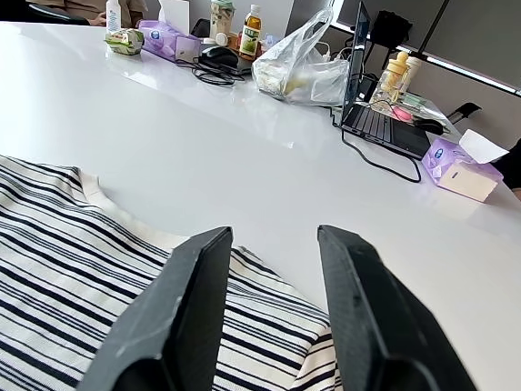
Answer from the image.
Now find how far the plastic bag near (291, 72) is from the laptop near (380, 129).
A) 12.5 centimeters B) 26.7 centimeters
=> B
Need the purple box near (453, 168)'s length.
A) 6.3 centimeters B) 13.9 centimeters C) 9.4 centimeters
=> B
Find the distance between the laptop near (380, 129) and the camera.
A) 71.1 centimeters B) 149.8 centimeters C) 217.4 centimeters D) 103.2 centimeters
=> A
